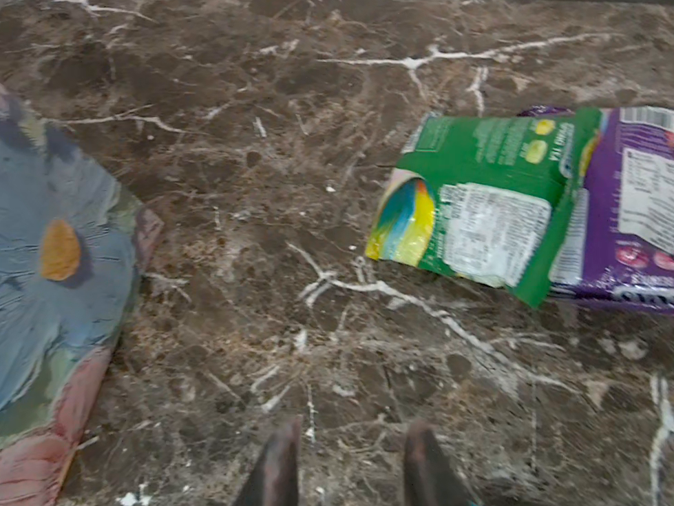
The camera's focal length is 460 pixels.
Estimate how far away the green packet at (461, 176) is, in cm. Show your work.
True size: about 12.9 cm
Edge pixels: (400, 157), (572, 211)
Apparent size = sqrt((572 - 400)^2 + (211 - 157)^2) = 180 px
Distance = focal length * true size / apparent size = 460 * 12.9 / 180 = 33.0 cm
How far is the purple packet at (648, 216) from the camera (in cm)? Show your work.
True size: about 13.5 cm
Edge pixels: (637, 310), (661, 108)
Apparent size = sqrt((661 - 637)^2 + (310 - 108)^2) = 203 px
Distance = focal length * true size / apparent size = 460 * 13.5 / 203 = 30.6 cm
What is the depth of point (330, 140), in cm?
43.0
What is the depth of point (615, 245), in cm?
29.6
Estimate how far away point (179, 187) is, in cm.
43.6
